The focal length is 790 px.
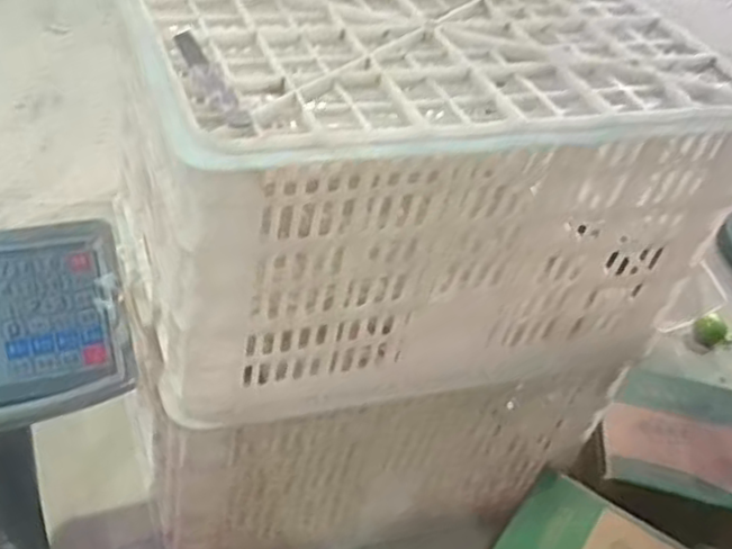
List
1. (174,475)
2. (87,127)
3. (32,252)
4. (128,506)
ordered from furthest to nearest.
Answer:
(87,127), (128,506), (174,475), (32,252)

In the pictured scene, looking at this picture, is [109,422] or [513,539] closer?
[513,539]

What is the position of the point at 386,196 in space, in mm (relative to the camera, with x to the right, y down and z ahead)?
(12, -57, 604)

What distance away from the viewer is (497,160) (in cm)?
61.3

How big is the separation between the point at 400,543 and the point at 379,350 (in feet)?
1.12

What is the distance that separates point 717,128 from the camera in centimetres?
66.9

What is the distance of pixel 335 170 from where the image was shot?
57.1 centimetres

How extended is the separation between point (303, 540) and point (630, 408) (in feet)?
1.37

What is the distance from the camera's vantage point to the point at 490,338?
0.76 m

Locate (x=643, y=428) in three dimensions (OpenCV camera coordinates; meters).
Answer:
(0.320, 0.183, 0.983)

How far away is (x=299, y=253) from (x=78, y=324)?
203mm

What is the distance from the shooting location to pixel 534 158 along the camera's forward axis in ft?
2.05

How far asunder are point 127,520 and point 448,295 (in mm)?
480

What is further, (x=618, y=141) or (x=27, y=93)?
(x=27, y=93)

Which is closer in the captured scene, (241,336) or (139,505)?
(241,336)

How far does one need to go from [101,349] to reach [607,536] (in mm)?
542

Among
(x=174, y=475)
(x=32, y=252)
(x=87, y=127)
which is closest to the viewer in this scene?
(x=32, y=252)

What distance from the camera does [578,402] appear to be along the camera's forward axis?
908 millimetres

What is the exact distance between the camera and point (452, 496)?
95.2 cm

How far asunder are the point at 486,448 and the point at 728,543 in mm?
293

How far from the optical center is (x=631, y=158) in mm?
666

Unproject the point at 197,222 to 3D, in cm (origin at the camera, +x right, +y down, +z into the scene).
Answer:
(-12.0, -3.7, 55.5)

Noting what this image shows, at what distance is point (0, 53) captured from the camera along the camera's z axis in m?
1.61
